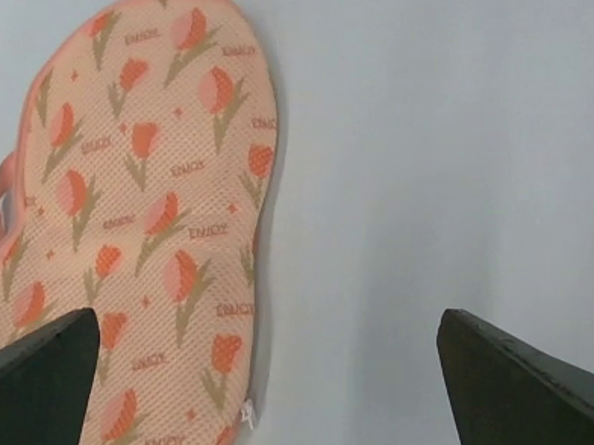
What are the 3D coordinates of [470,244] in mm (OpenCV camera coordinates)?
(94, 12, 324)

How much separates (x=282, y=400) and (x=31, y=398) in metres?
0.232

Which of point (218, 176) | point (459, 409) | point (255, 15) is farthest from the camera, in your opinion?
point (255, 15)

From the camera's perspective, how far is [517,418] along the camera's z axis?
103 mm

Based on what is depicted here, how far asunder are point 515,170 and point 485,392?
9.31 inches

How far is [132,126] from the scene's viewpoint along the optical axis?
368 millimetres

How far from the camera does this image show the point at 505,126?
341 mm

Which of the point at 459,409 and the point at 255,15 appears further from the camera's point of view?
the point at 255,15

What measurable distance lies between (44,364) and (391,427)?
0.230 metres

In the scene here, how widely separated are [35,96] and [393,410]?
0.312 metres

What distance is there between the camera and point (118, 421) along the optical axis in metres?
0.310

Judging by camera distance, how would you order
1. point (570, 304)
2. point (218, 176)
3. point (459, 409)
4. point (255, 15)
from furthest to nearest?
point (255, 15) → point (218, 176) → point (570, 304) → point (459, 409)

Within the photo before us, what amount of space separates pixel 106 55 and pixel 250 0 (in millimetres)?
114

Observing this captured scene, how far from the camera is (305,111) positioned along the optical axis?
38.1 centimetres

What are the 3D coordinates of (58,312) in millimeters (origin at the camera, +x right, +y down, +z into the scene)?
(-147, 55, 354)

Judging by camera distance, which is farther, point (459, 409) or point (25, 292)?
point (25, 292)

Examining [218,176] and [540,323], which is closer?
[540,323]

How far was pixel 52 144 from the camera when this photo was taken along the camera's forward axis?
386mm

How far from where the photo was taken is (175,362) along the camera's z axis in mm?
317

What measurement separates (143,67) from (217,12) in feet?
0.196

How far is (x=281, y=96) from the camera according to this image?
389mm

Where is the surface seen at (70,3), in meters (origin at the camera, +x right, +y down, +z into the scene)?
(-0.189, -0.182, 0.487)

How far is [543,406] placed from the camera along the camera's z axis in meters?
0.093
